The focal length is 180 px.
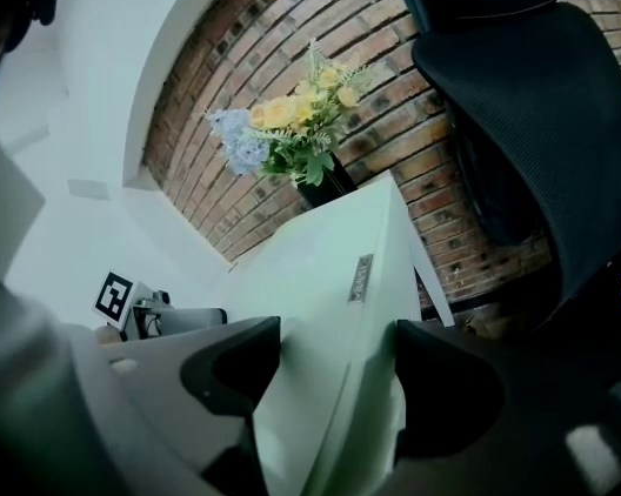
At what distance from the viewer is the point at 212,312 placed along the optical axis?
19.1cm

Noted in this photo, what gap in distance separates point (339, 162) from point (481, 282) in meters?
0.71

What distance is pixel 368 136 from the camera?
355mm

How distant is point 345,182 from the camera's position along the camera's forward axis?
0.35m

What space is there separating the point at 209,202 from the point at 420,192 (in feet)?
2.49

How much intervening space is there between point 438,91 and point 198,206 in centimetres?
87.8

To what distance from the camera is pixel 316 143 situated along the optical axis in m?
0.24

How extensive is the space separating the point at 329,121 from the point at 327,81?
0.07 m

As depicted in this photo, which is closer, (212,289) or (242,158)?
(242,158)

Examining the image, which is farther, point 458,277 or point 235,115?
point 458,277

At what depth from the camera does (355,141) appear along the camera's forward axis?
0.37m

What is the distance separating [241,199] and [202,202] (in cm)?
22.7

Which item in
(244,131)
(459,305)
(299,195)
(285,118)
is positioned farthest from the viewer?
(459,305)

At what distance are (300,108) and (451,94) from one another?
0.19 metres

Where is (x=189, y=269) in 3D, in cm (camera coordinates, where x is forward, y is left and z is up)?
(78.5, 57.4, -11.0)

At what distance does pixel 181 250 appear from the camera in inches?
30.71

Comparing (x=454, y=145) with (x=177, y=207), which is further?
(x=177, y=207)

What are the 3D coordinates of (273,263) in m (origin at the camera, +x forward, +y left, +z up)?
(0.170, 0.035, -0.015)

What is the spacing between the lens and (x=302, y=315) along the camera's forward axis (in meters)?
0.11

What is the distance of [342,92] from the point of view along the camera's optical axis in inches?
7.77

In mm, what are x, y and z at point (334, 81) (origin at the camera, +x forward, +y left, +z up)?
(178, -25, 221)

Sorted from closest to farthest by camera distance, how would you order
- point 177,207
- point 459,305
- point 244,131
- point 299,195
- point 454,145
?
point 244,131 < point 454,145 < point 299,195 < point 459,305 < point 177,207

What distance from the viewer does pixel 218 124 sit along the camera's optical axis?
0.642 feet
